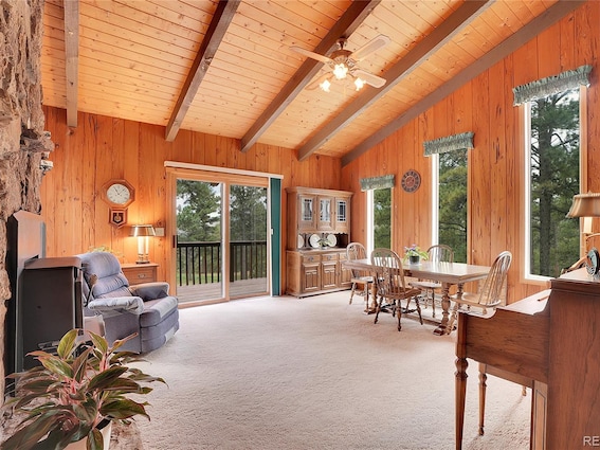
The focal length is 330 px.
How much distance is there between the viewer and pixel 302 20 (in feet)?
11.8

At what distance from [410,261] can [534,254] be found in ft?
5.35

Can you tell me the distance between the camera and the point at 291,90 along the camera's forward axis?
4391mm

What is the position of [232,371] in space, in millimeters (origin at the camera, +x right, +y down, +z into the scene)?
(-595, 1294, 2914)

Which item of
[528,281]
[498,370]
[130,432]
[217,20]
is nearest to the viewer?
[130,432]

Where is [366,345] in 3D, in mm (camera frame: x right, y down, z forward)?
(720, 1294, 3467)

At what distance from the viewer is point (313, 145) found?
6.03m

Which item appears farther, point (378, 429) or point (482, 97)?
point (482, 97)

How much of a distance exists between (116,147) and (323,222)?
3632mm

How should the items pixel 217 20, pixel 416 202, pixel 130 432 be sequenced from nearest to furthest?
pixel 130 432
pixel 217 20
pixel 416 202

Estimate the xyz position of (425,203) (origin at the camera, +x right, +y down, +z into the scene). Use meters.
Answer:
(2.13, -0.36, 5.40)

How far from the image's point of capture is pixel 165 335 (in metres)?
3.49

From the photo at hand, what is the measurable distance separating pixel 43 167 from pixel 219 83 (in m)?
2.36

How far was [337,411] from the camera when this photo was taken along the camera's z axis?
2.25m

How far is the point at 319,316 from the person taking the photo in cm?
464

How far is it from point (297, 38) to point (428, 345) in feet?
12.4

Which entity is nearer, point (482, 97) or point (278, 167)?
point (482, 97)

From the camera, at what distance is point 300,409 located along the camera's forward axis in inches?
90.4

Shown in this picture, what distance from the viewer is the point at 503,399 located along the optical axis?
2358 millimetres

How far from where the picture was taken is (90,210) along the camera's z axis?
4573 millimetres

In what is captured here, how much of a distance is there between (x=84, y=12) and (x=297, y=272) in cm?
447

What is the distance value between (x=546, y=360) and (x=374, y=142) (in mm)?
5332

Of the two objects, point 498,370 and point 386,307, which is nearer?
point 498,370
